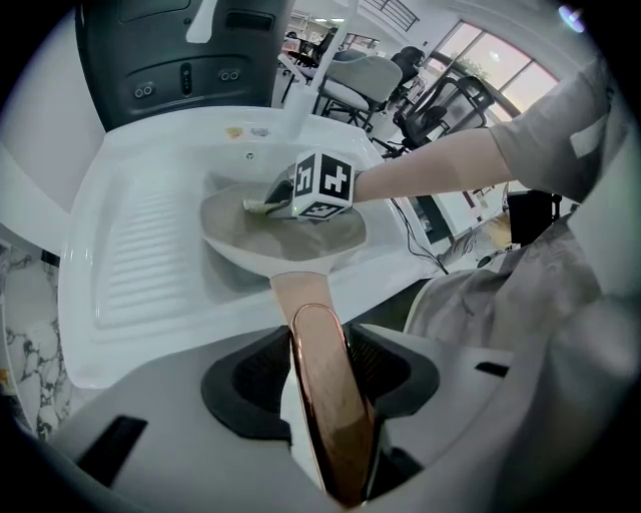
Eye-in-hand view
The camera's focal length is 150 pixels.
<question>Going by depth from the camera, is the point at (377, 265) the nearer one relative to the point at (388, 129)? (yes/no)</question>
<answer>yes</answer>
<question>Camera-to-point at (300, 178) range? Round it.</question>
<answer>approx. 19 cm</answer>
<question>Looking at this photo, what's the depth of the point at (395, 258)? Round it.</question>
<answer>approx. 28 cm</answer>
